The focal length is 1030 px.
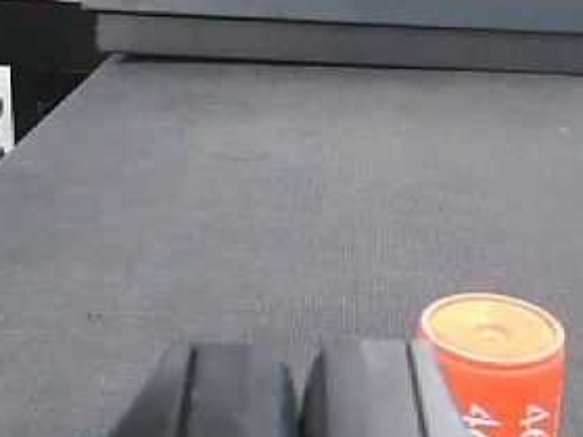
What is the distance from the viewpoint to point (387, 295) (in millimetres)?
520

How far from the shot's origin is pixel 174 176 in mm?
669

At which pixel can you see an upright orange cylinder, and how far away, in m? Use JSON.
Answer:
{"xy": [504, 400], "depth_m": 0.310}

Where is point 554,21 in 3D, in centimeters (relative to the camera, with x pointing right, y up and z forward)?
(23.2, 17.3, 89.6)

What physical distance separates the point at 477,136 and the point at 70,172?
295 mm

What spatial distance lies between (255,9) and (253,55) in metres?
0.045

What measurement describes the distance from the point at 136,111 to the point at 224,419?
2.364ft

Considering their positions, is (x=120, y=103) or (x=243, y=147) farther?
(x=120, y=103)

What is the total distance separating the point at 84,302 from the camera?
0.506 m

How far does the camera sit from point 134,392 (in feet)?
1.434

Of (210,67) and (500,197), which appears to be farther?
(210,67)

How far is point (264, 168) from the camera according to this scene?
0.684 meters

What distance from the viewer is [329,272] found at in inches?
21.31

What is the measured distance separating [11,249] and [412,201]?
23.9cm

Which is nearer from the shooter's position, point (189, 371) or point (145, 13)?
point (189, 371)

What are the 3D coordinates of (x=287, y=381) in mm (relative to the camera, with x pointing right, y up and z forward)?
(0, -16, 102)

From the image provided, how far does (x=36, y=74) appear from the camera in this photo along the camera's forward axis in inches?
53.12

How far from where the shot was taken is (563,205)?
2.088 feet
